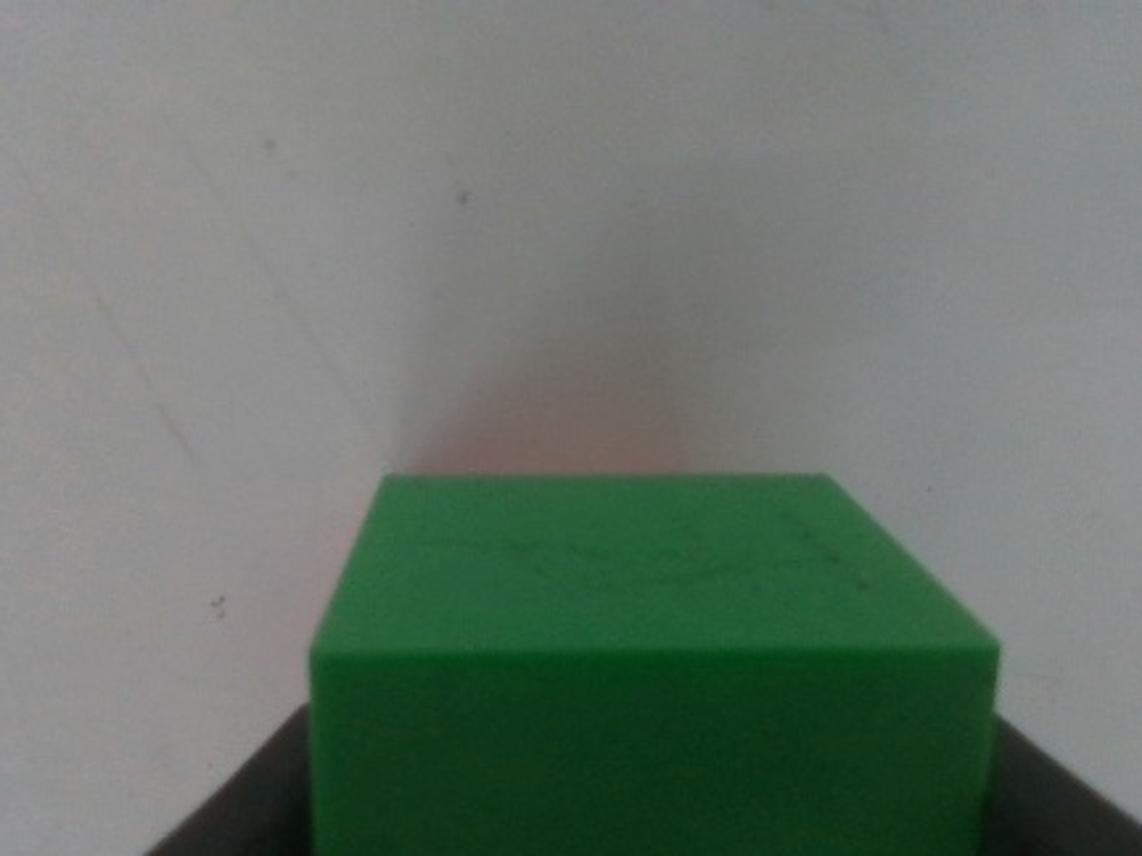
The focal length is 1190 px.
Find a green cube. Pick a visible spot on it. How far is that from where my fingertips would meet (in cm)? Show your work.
Where the fingertips would meet: at (637, 768), depth ≈ 11.9 cm
Green cube: at (651, 690), depth ≈ 10.1 cm
Forward = object depth - fingertip depth = 10.1 - 11.9 = -1.8 cm
Right of the fingertips ≈ 0.1 cm
Down from the fingertips ≈ -1.1 cm
Distance = √(forward² + right² + down²) = √((-1.8)² + 0.1² + (-1.1)²) = 2.1 cm
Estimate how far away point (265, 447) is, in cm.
18.7
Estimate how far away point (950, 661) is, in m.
0.103
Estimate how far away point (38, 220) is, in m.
0.179
